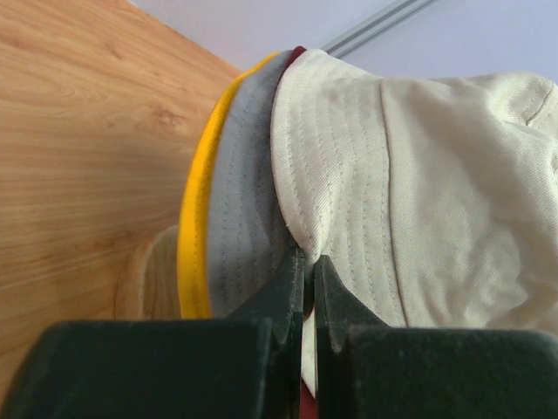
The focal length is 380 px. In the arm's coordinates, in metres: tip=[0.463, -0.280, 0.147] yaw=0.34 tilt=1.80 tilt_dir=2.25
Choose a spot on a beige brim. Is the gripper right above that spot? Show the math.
Beige brim: at (312, 231)
Going straight down, the gripper lands at: (310, 260)
Gap right in the image ~ -0.013 m
Gap up in the image ~ -0.006 m, after correcting for the viewing angle (in raw pixels, the point is above the landing spot)
Image right, in the arm's axes = (cos(yaw), sin(yaw)) = (cos(0.34), sin(0.34)) = (0.943, 0.333)
Image up, in the arm's axes = (-sin(yaw), cos(yaw)) = (-0.333, 0.943)
Move = gap right * image right + gap up * image up = -0.013 * (0.943, 0.333) + (-0.006) * (-0.333, 0.943) = (-0.010, -0.010) m
Goal = tip + move = (0.463, -0.280) + (-0.010, -0.010) = (0.453, -0.290) m
Distance to move = sqrt((-0.010)**2 + (-0.010)**2) = 0.014 m
Lined up (within 0.02 m)? 0.014 < 0.02, so yes
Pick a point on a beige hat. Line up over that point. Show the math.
Beige hat: at (458, 175)
Going straight down, the gripper lands at: (310, 260)
Gap right in the image ~ 0.014 m
Gap up in the image ~ 0.028 m
Image right, in the arm's axes = (cos(yaw), sin(yaw)) = (cos(0.34), sin(0.34)) = (0.943, 0.333)
Image up, in the arm's axes = (-sin(yaw), cos(yaw)) = (-0.333, 0.943)
Move = gap right * image right + gap up * image up = 0.014 * (0.943, 0.333) + 0.028 * (-0.333, 0.943) = (0.004, 0.031) m
Goal = tip + move = (0.463, -0.280) + (0.004, 0.031) = (0.467, -0.249) m
Distance to move = sqrt(0.004**2 + 0.031**2) = 0.031 m
Lined up before the move (within 0.02 m)? 0.031 >= 0.02, so no
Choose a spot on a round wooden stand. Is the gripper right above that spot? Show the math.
Round wooden stand: at (145, 279)
Going straight down, the gripper lands at: (310, 260)
Gap right in the image ~ -0.006 m
Gap up in the image ~ 0.073 m, after correcting for the viewing angle (in raw pixels, the point is below the landing spot)
Image right, in the arm's axes = (cos(yaw), sin(yaw)) = (cos(0.34), sin(0.34)) = (0.943, 0.333)
Image up, in the arm's axes = (-sin(yaw), cos(yaw)) = (-0.333, 0.943)
Move = gap right * image right + gap up * image up = -0.006 * (0.943, 0.333) + 0.073 * (-0.333, 0.943) = (-0.030, 0.067) m
Goal = tip + move = (0.463, -0.280) + (-0.030, 0.067) = (0.433, -0.213) m
Distance to move = sqrt((-0.030)**2 + 0.067**2) = 0.073 m
Lined up (within 0.02 m)? 0.073 >= 0.02, so no
